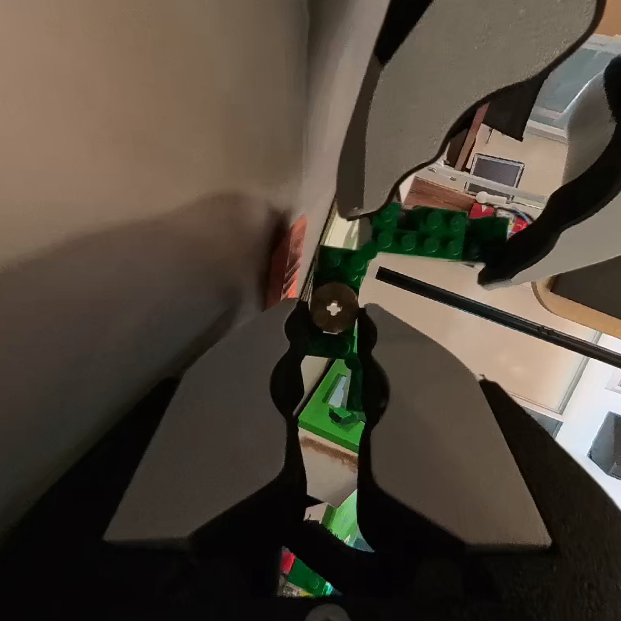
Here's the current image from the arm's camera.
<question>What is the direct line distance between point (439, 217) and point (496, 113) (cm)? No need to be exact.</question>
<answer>About 273 cm, straight-line.</answer>
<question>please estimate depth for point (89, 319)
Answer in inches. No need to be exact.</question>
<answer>Close to 3 in.</answer>
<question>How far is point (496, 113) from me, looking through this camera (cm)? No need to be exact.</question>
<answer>The camera is 243 cm from point (496, 113).</answer>
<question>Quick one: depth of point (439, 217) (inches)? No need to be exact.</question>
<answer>Around 5 in.</answer>
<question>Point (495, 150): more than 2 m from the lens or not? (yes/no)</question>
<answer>Yes</answer>
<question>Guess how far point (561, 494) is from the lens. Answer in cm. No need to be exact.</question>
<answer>I'd say 7 cm.</answer>
